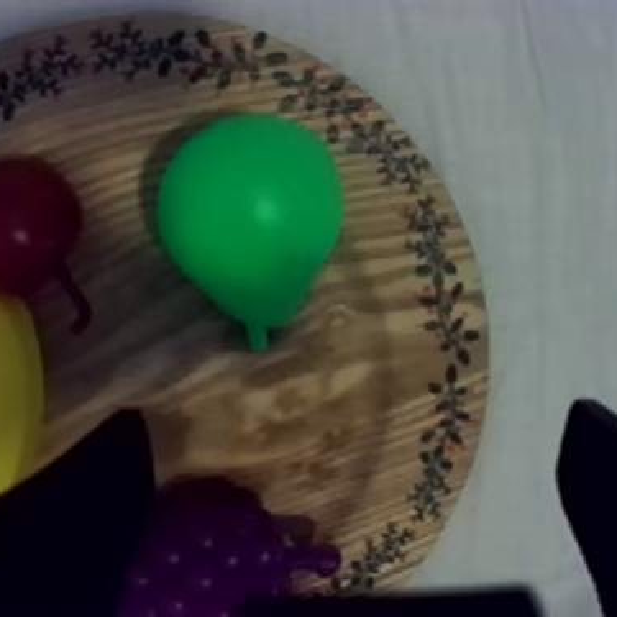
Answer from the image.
[request] Do you know how wide the green toy pear is in centimetres?
[reply] ~6.7 cm.
